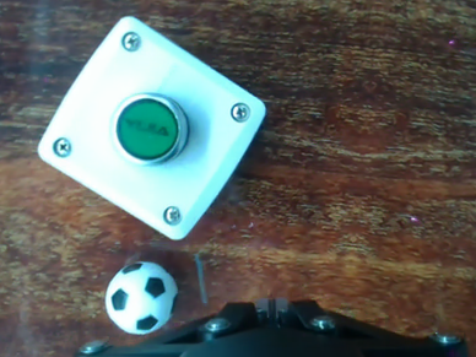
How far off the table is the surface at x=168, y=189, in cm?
7.4

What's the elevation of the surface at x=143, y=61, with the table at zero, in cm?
7.4

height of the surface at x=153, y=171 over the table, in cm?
7.4

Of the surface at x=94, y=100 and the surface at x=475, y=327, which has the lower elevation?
surface at x=475, y=327

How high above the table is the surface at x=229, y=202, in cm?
0.0

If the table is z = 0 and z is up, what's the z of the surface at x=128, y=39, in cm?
7.3

